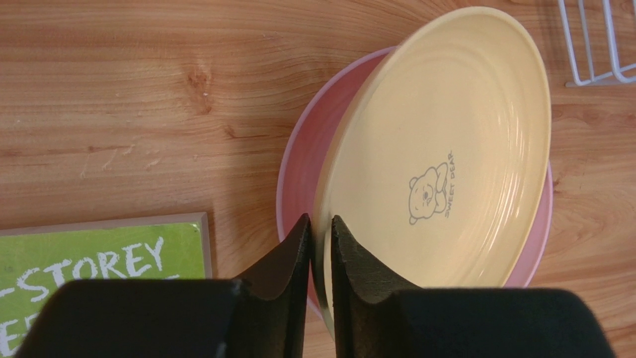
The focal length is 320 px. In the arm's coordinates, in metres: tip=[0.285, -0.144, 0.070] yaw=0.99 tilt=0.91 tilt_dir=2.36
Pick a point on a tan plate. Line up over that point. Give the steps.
Tan plate: pixel (436, 164)
Where the gripper would land: (297, 211)
Gap right in the picture ≈ 0.070 m
Gap up in the picture ≈ 0.029 m
Picture right, in the arm's axes = (cos(yaw), sin(yaw)) = (cos(0.99), sin(0.99)) = (0.549, 0.836)
Picture up, in the arm's axes = (-sin(yaw), cos(yaw)) = (-0.836, 0.549)
Move = gap right × picture right + gap up × picture up = 0.070 × (0.549, 0.836) + 0.029 × (-0.836, 0.549) = (0.014, 0.074) m
Target = tip + move = (0.285, -0.144) + (0.014, 0.074) = (0.299, -0.070) m
Distance to move = √(0.014² + 0.074²) = 0.075 m
Lined up before the move (within 0.02 m)? 0.075 ≥ 0.02, so no
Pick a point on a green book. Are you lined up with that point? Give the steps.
Green book: pixel (146, 247)
Where the gripper would land: (297, 211)
Gap right in the picture ≈ -0.079 m
Gap up in the picture ≈ -0.012 m
Picture right, in the arm's axes = (cos(yaw), sin(yaw)) = (cos(0.99), sin(0.99)) = (0.549, 0.836)
Picture up, in the arm's axes = (-sin(yaw), cos(yaw)) = (-0.836, 0.549)
Move = gap right × picture right + gap up × picture up = -0.079 × (0.549, 0.836) + (-0.012) × (-0.836, 0.549) = (-0.033, -0.073) m
Target = tip + move = (0.285, -0.144) + (-0.033, -0.073) = (0.252, -0.217) m
Distance to move = √((-0.033)² + (-0.073)²) = 0.080 m
Lined up (within 0.02 m)? 0.080 ≥ 0.02, so no
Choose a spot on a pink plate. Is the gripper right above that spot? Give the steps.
Pink plate: pixel (314, 130)
Where the gripper would land: (297, 211)
Gap right in the picture ≈ 0.007 m
Gap up in the picture ≈ 0.051 m
Picture right, in the arm's axes = (cos(yaw), sin(yaw)) = (cos(0.99), sin(0.99)) = (0.549, 0.836)
Picture up, in the arm's axes = (-sin(yaw), cos(yaw)) = (-0.836, 0.549)
Move = gap right × picture right + gap up × picture up = 0.007 × (0.549, 0.836) + 0.051 × (-0.836, 0.549) = (-0.039, 0.034) m
Target = tip + move = (0.285, -0.144) + (-0.039, 0.034) = (0.246, -0.110) m
Distance to move = √((-0.039)² + 0.034²) = 0.052 m
Lined up (within 0.02 m)? 0.052 ≥ 0.02, so no
